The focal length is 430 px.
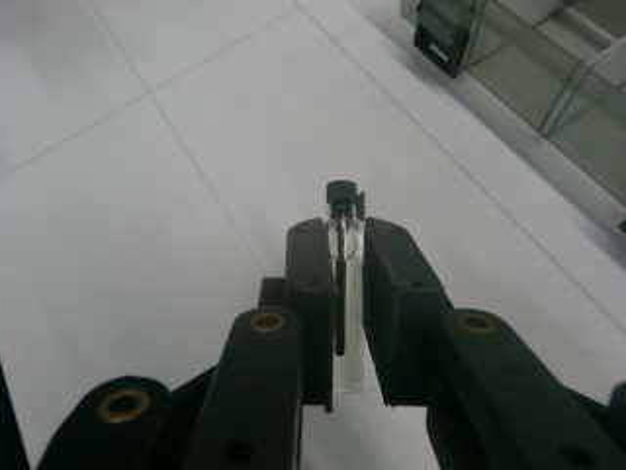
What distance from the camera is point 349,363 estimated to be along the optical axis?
0.091 metres

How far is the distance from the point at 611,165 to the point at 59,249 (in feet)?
0.738

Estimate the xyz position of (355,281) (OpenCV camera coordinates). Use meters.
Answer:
(0.009, 0.010, 0.094)

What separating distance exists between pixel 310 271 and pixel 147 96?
174 mm

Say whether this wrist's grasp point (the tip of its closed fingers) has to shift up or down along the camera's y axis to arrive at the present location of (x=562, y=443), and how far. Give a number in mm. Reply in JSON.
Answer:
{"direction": "down", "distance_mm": 17}

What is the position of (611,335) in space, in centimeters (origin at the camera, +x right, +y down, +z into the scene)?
(10.3, 3.5, 14.8)

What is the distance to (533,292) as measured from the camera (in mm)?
156

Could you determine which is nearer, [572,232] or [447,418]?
[447,418]

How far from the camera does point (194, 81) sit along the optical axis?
214 mm

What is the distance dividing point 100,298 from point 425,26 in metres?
0.180

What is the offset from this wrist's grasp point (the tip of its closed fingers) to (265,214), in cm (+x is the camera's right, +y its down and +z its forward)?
(-2.7, -1.5, 6.8)

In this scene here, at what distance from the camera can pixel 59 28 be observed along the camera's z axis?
0.792 feet

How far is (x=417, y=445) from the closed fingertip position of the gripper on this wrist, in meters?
0.075

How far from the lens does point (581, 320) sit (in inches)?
5.95

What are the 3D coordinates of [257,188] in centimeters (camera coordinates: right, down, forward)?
(-2.5, -2.0, 18.6)

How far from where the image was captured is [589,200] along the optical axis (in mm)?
167

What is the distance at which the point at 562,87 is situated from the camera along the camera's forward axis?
0.502 ft

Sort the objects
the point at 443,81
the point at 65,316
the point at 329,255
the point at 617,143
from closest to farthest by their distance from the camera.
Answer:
the point at 329,255
the point at 617,143
the point at 65,316
the point at 443,81

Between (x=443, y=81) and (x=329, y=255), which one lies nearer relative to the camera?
(x=329, y=255)

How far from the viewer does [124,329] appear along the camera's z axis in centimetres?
16.7

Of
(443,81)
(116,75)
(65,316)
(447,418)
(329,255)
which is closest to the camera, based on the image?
(447,418)

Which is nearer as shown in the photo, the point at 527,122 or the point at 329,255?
the point at 329,255

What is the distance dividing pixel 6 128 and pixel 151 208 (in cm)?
10.1

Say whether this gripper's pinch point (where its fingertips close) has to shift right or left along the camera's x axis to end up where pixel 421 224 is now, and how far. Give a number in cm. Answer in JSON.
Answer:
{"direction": "right", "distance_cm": 3.7}

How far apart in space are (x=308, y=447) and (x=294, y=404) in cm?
10.4

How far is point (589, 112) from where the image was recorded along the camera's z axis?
0.489 feet

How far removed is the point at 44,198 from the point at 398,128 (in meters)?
0.167
